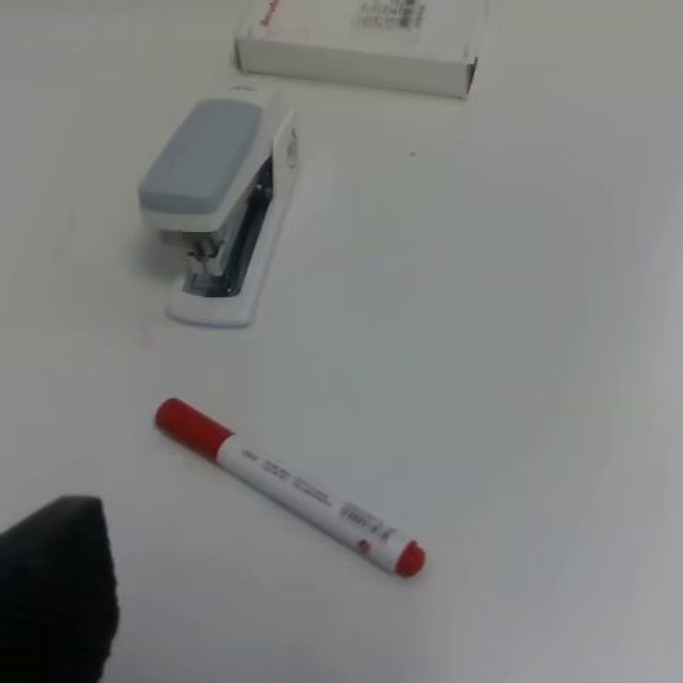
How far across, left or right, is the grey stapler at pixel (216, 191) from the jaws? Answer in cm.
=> left by 10.5 centimetres
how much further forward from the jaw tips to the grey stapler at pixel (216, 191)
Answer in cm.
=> around 30.3 centimetres
